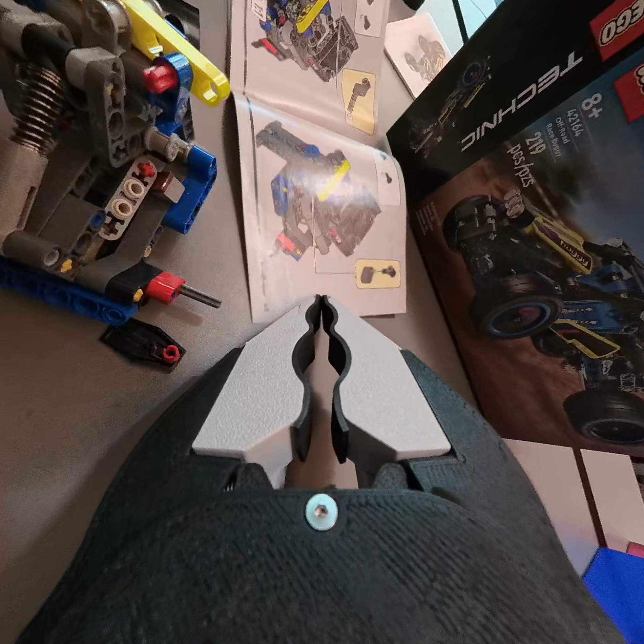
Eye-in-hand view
Query: How far away from the viewer does pixel (x=573, y=210) sit? Measure in cm. Answer in JSON.
Result: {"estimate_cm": 14.2}
Query: Looking at this photo, what's the depth of pixel (x=83, y=437)? Measure in cm. Answer in JSON.
Result: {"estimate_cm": 9.4}
Query: Distance of pixel (x=189, y=170) from the lens? Measure in cm. Answer in JSON.
Result: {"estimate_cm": 10.8}
Query: Depth check: which is nearer the camera, pixel (x=542, y=244) or pixel (x=223, y=414)? Answer in JSON.
Result: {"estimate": "pixel (x=223, y=414)"}
Query: Would you say pixel (x=166, y=130) lies more than 15 cm from where the camera is? Answer in JSON.
Result: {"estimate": false}
Query: Pixel (x=573, y=210) and pixel (x=542, y=244): distance? Measure in cm. Answer in JSON.
Result: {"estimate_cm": 2.0}
Query: Less than 28 cm between the lens and pixel (x=266, y=129)? Answer in JSON.
Result: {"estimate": true}
